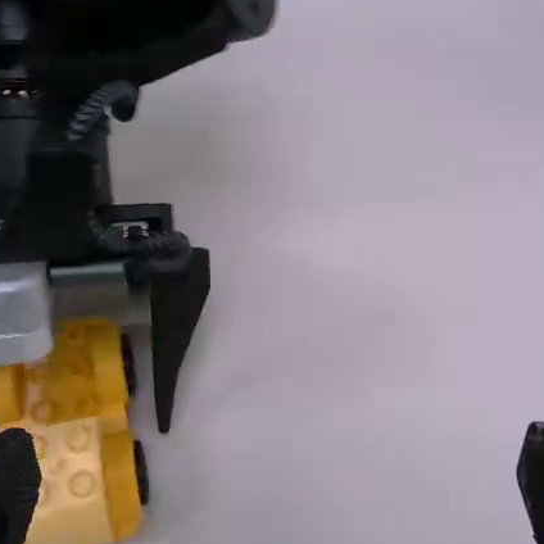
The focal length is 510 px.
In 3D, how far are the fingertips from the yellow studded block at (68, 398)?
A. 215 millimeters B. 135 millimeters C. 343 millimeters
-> B
